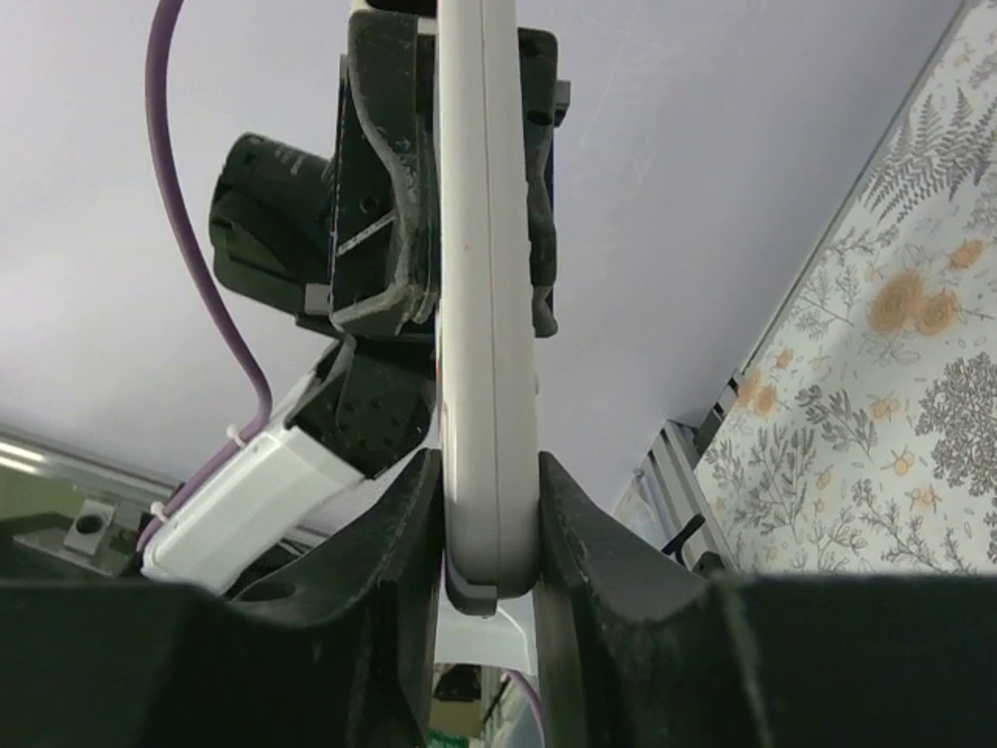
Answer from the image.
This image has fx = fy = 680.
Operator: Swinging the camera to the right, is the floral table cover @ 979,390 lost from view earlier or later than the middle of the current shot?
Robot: later
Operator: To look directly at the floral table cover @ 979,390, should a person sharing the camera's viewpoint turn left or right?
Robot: right
